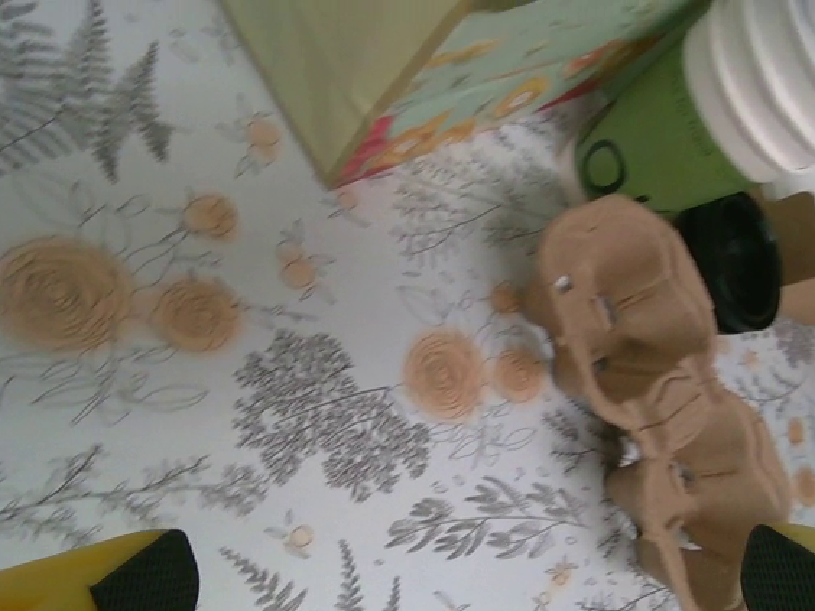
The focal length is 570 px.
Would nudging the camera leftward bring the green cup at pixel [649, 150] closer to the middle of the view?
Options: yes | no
no
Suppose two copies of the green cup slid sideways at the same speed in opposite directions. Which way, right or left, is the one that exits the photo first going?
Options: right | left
right
